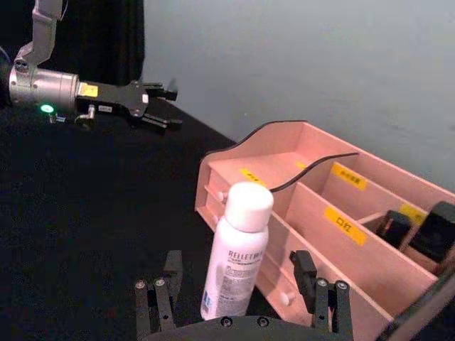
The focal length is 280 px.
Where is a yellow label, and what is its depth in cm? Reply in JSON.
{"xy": [340, 222], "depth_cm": 28.7}
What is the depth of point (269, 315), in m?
0.29
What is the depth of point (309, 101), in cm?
52.5
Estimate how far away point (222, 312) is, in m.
0.25
